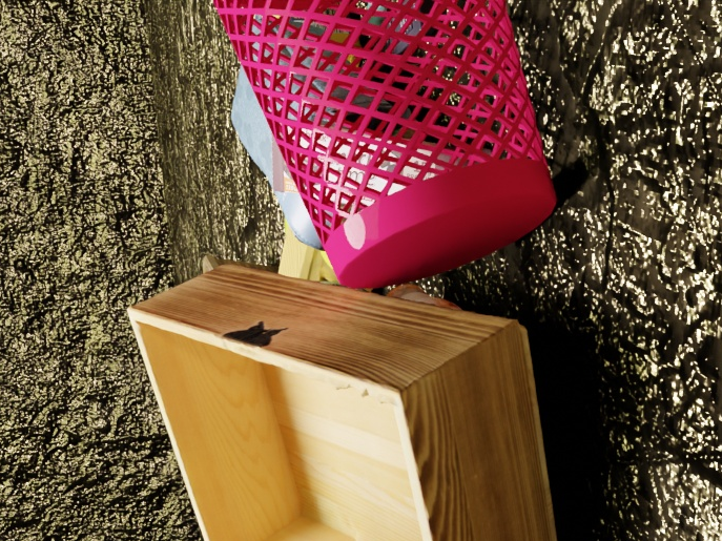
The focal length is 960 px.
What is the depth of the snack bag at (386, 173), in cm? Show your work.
Edge pixels: (253, 158), (492, 149)
True size ≈ 16.0 cm
Apparent size = √((492 − 253)² + (158 − 149)²) = 239 px
Distance = focal length × true size / apparent size = 960 × 16.0 / 239 = 64.3 cm
